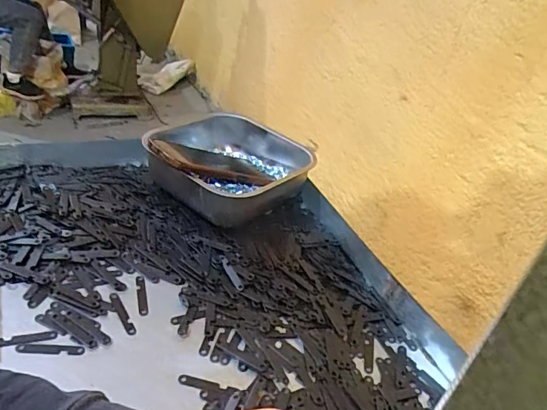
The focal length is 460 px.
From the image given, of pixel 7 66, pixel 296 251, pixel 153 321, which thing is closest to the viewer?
pixel 153 321

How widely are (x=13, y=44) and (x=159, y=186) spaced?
7.114 feet

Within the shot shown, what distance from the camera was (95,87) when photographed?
2.50m

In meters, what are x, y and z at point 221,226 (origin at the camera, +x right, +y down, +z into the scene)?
(-0.061, 0.026, 0.537)

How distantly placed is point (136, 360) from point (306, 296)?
0.18 metres

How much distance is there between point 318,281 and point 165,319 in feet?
0.55

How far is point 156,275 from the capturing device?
1.538ft

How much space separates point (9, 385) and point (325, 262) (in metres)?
0.34

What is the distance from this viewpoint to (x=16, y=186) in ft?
1.76

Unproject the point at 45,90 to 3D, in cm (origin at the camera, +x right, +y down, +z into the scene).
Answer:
(-117.4, -59.1, 236.5)

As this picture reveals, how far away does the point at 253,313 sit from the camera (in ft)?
1.47

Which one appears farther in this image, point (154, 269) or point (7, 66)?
point (7, 66)

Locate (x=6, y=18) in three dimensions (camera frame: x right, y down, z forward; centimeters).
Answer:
(-123.4, -86.2, 211.8)

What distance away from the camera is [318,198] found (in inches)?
23.94

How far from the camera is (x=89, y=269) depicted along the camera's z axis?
0.46m

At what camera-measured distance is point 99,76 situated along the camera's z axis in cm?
251.5

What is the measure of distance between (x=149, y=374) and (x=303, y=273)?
0.20 meters

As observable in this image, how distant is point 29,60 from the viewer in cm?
235.4

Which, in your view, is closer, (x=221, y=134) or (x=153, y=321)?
(x=153, y=321)

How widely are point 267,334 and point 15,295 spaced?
0.761ft

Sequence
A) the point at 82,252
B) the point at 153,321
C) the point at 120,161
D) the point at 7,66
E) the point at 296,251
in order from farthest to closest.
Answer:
1. the point at 7,66
2. the point at 120,161
3. the point at 296,251
4. the point at 82,252
5. the point at 153,321

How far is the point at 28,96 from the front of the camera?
234.4 cm

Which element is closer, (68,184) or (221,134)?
(68,184)
